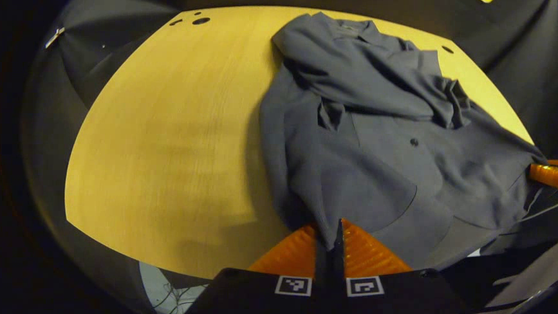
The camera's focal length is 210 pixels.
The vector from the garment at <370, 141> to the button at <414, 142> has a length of 8 cm.
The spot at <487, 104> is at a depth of 33 cm.
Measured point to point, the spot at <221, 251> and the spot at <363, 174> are 19 cm apart.
